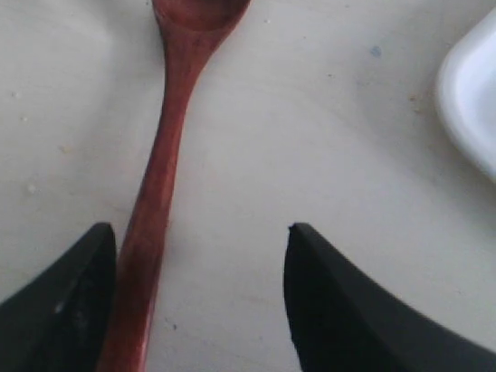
**Question:** pointing at the white tray at (466,78): required horizontal and vertical move
(Unit: centimetres) No need to be exact.
**Answer:** 10 cm right and 3 cm up.

**Question:** How much approach distance remains between the fingertips and the white tray at (466,78)? (Unit: centimetres) No need to be exact.
**Answer:** 7 cm.

